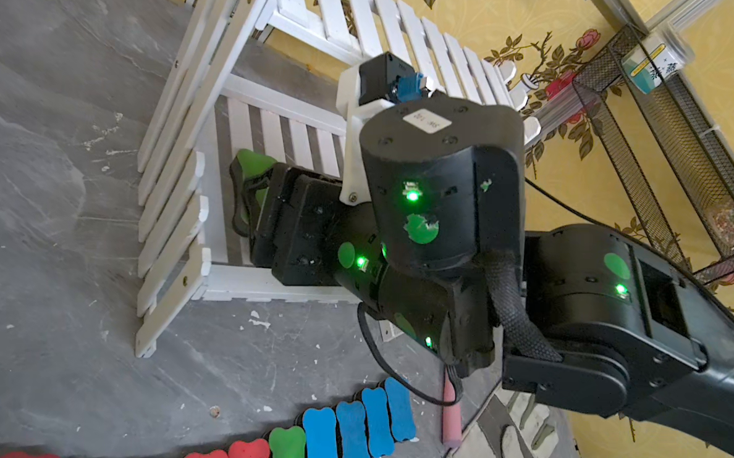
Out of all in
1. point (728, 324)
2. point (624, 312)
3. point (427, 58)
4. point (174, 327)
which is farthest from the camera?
point (174, 327)

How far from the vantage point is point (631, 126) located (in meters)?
0.804

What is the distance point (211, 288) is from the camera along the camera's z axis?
299mm

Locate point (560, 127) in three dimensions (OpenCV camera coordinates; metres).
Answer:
(0.456, -0.222, 0.944)

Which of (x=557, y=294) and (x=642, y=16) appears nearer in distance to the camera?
(x=557, y=294)

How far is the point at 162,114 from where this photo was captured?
1.340ft

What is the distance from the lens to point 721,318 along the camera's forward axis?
19.7 cm

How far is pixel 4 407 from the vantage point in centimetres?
31.9

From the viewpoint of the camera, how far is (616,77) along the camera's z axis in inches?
32.82

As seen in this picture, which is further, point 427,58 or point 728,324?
point 427,58

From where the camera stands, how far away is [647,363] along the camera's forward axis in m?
0.173

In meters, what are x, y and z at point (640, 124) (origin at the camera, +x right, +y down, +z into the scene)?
(0.548, -0.196, 0.791)

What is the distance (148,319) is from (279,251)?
0.537 ft

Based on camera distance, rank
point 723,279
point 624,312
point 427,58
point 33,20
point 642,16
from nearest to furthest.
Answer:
point 624,312 → point 427,58 → point 33,20 → point 723,279 → point 642,16

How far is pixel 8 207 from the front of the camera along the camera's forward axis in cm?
38.2

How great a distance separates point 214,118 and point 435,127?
0.893ft

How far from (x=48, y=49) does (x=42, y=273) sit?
0.240m

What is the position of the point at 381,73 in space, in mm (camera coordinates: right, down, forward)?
(11, -93, 274)

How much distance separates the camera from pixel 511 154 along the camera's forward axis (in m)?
0.160

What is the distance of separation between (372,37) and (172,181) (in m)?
0.192

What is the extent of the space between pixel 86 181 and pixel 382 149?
376mm

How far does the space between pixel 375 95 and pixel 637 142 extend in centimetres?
74.5

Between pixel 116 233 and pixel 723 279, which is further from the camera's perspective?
pixel 723 279
